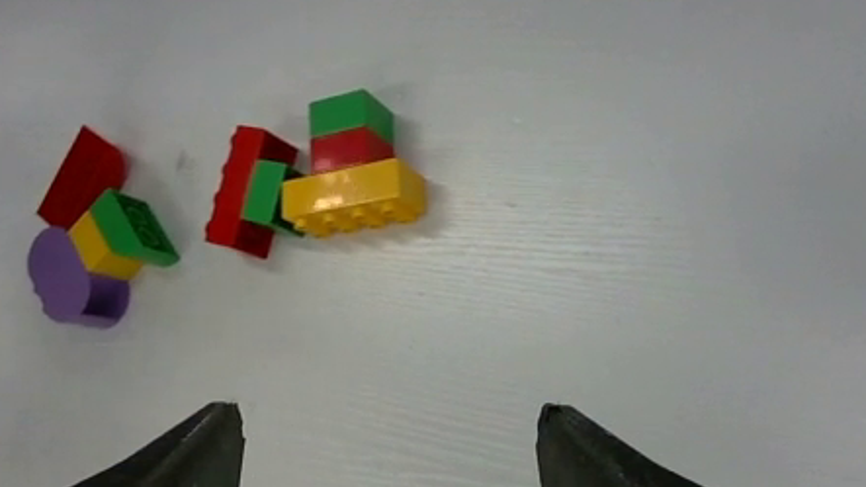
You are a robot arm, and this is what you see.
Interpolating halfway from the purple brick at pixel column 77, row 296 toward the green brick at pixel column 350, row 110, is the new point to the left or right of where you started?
right
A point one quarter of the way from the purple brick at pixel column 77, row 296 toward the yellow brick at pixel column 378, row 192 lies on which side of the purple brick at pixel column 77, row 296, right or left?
right
